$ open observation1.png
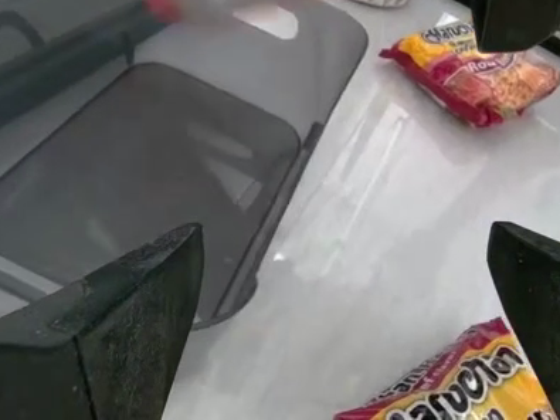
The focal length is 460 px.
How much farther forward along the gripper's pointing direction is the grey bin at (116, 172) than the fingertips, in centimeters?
12.4
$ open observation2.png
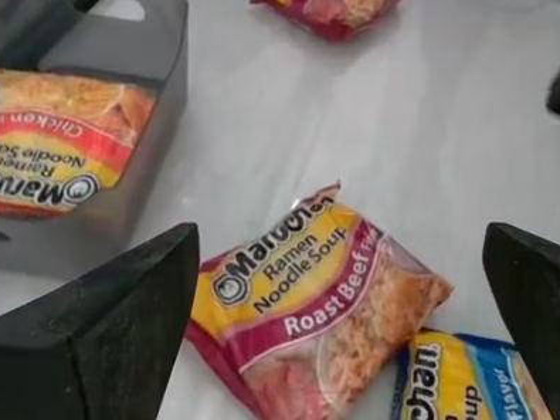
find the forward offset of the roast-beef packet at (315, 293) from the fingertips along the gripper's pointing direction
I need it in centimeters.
10.8
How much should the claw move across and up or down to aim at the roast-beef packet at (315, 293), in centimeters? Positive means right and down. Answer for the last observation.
-0.5, 8.8
